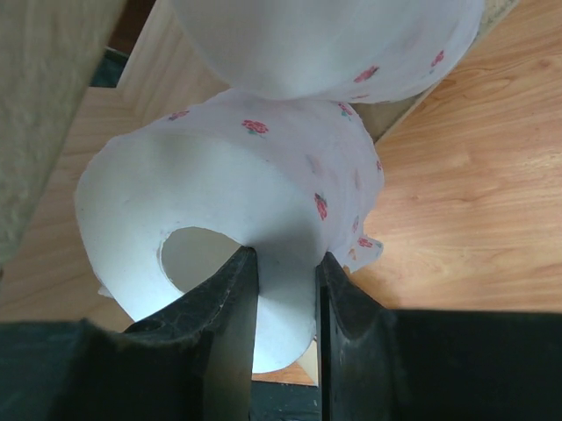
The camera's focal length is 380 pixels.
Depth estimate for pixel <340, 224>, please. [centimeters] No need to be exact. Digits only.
14
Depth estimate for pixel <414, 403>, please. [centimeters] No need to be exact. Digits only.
3
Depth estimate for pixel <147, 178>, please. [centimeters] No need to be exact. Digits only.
13
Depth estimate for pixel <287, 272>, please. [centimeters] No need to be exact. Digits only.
13
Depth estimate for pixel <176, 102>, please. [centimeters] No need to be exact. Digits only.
31
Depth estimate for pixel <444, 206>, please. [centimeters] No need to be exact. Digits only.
42
